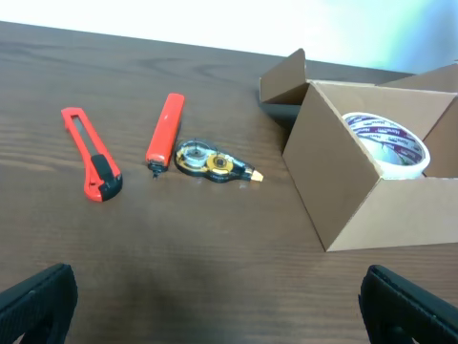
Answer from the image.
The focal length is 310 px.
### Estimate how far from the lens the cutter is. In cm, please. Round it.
31cm

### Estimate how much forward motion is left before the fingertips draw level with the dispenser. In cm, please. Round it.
23cm

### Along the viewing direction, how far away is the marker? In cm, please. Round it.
32cm

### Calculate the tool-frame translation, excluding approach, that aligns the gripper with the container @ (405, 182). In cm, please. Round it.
14cm to the right, 3cm down

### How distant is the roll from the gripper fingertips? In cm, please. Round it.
29cm

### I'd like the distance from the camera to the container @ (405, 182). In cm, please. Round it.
22cm

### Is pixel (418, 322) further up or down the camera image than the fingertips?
down

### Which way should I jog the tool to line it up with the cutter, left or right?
left

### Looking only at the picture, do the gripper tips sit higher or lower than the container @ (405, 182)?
lower

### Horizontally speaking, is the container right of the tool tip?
yes

